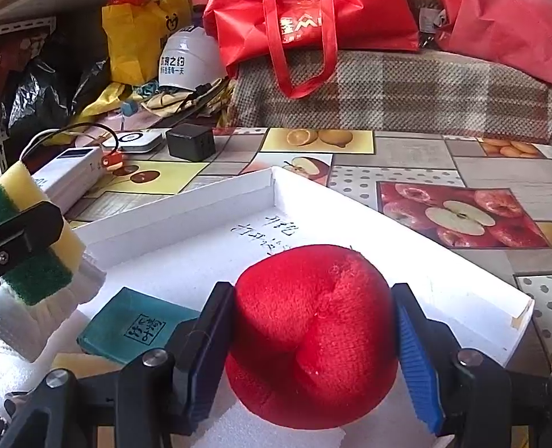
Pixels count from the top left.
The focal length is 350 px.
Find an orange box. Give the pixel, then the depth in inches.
I don't see the orange box anywhere in the frame.
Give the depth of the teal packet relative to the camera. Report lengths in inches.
Around 6.7 inches.
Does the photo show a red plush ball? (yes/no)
Yes.
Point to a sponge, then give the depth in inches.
(40, 276), 5.4 inches
